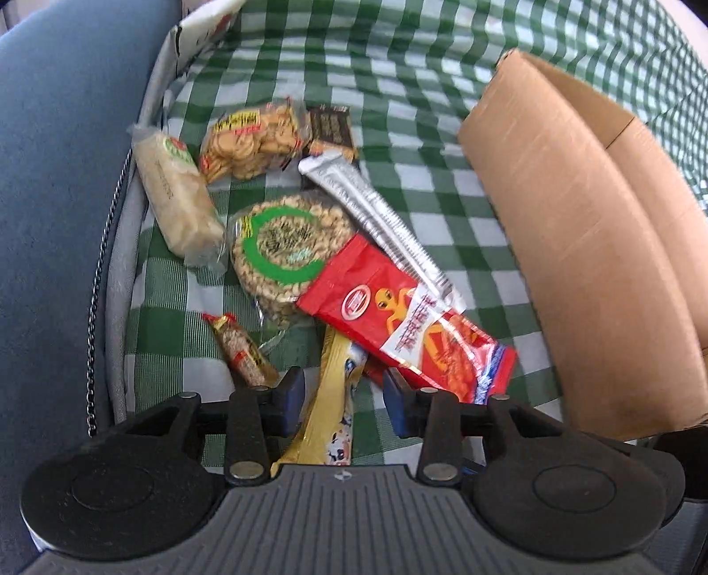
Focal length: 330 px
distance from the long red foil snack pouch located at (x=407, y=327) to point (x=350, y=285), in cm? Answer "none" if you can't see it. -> Close to 4.2cm.
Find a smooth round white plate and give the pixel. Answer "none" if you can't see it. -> none
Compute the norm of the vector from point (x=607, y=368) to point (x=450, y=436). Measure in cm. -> Roughly 19.6cm in a straight line.
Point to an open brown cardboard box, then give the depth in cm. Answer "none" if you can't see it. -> (x=589, y=230), 18.6cm
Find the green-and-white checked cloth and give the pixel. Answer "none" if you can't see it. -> (x=421, y=186)
